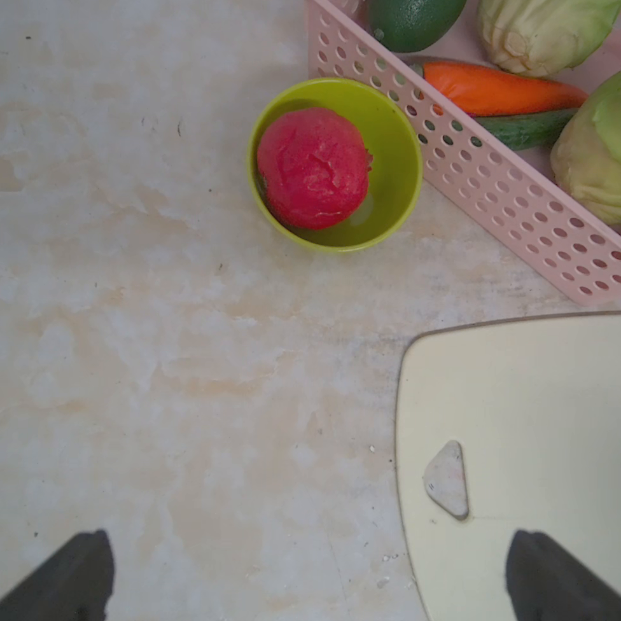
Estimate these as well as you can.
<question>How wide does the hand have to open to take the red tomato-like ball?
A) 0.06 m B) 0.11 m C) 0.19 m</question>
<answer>A</answer>
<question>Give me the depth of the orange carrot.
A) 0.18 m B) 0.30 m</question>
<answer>B</answer>
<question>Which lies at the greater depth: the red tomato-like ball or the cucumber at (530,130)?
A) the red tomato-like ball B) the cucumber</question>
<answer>B</answer>
